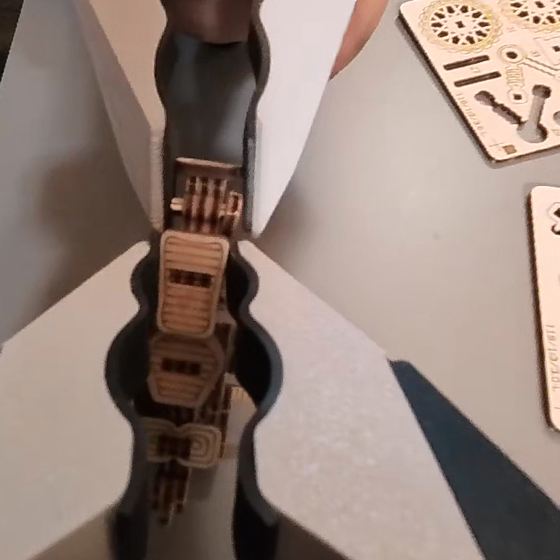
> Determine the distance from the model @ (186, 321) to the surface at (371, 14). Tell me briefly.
Best guess: 0.106 meters.
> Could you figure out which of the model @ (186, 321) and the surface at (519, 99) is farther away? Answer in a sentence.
The farther one is the surface at (519, 99).
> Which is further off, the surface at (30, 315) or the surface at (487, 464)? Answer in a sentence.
I'd go with the surface at (30, 315).
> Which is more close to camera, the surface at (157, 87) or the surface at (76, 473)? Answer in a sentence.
The surface at (76, 473) is closer.
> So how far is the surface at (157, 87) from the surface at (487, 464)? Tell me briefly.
About 0.106 meters, straight-line.
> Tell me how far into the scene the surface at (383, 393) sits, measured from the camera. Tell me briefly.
Estimated at 0.090 meters.
